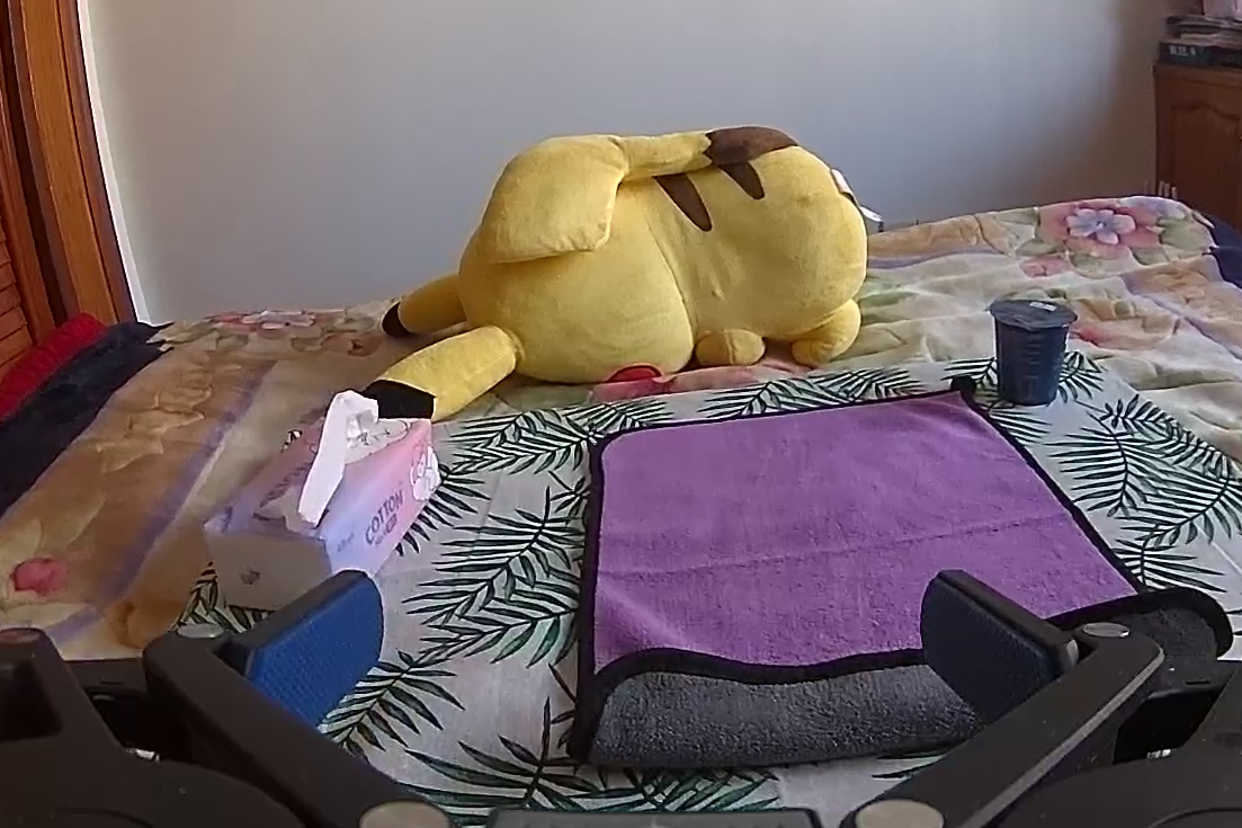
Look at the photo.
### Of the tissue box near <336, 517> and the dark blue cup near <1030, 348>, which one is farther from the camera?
The dark blue cup

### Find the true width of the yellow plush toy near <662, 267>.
20.6 cm

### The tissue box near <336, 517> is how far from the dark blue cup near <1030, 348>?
47.1 cm

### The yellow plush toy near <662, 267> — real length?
37.0 cm

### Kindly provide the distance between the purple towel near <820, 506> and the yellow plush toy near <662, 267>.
31.8 cm

